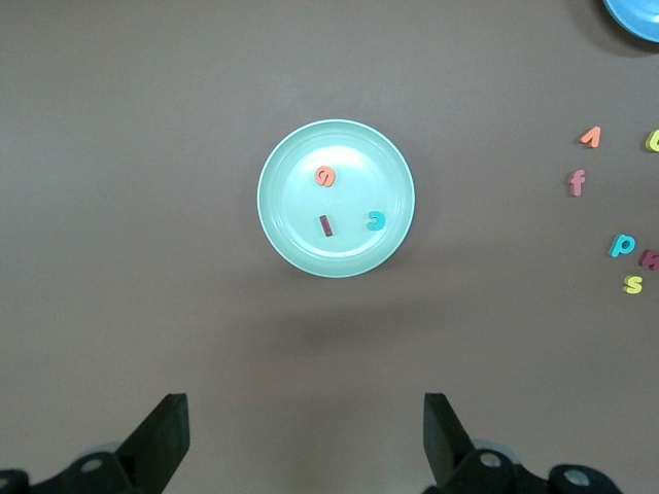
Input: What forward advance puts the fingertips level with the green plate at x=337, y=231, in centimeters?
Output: 36.8
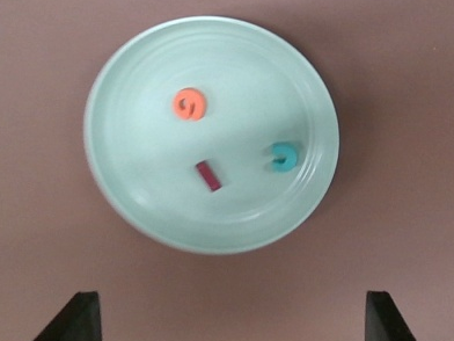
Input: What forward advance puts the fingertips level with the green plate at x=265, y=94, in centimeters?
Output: 20.0
